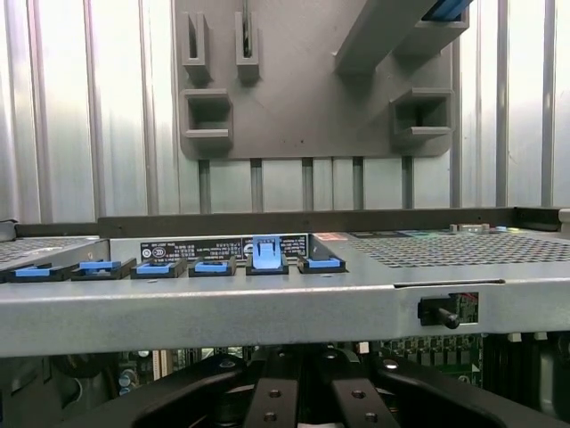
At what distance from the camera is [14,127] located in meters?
0.259

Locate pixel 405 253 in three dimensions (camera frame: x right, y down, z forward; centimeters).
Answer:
(5.8, 1.7, 16.7)

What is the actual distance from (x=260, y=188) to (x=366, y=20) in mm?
135

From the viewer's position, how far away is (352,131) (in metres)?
0.271

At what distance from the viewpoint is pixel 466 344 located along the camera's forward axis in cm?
26.7

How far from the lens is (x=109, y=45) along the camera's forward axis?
260mm

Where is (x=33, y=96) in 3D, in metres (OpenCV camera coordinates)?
(-0.187, -0.090, 0.258)

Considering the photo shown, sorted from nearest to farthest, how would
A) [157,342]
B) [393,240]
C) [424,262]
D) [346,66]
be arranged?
[157,342] < [424,262] < [393,240] < [346,66]

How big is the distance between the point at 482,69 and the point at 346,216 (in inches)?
6.49

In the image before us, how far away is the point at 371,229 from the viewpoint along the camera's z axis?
260 millimetres

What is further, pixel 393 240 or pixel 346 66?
pixel 346 66

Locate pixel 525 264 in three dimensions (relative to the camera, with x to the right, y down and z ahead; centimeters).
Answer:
(9.3, 1.8, 13.3)

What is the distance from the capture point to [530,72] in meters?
0.281

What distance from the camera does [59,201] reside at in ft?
0.864

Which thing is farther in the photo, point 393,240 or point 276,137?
point 276,137

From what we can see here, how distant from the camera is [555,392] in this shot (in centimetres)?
26.7

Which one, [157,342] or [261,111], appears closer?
[157,342]

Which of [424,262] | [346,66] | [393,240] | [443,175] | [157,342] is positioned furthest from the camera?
[443,175]

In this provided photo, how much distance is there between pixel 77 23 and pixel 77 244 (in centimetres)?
16.7

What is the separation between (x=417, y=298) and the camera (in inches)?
4.25

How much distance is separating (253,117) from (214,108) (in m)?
0.032

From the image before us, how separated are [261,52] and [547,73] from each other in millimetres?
232

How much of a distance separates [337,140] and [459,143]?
0.100m
